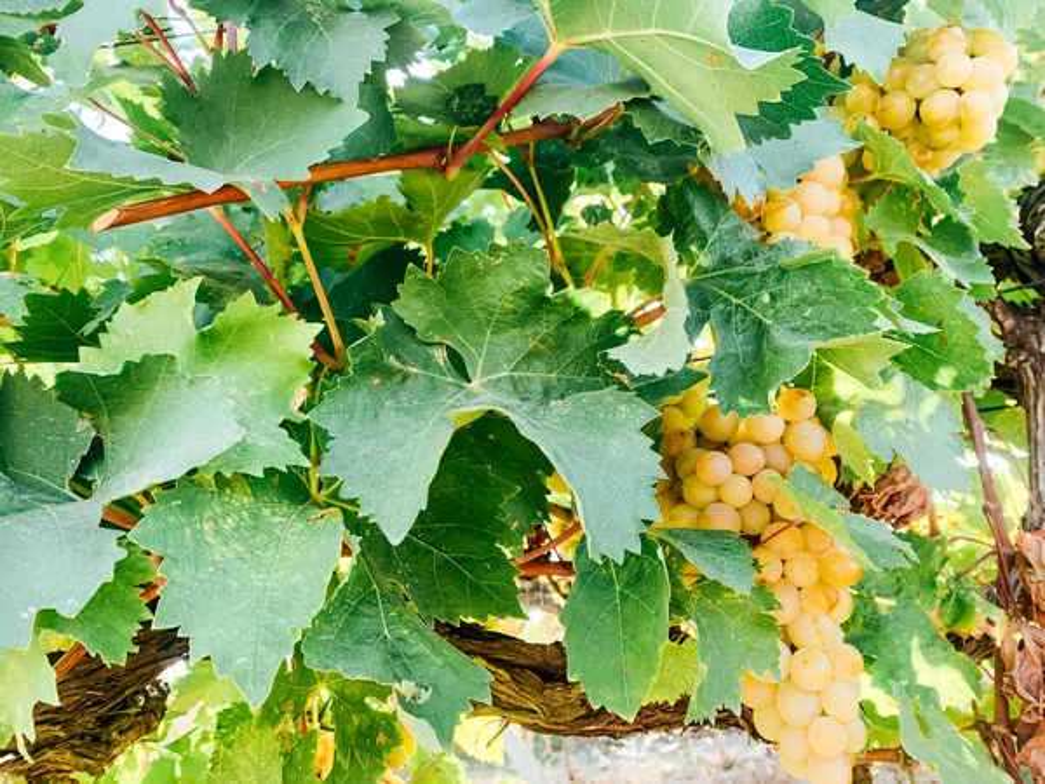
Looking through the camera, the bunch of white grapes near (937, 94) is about 790 millimetres away.
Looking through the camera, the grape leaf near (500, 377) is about 678 millimetres away.
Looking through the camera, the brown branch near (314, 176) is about 703 millimetres away.
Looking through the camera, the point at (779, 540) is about 717 millimetres away.
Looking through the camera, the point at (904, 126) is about 807 millimetres away.
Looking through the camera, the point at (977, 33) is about 802 millimetres away.
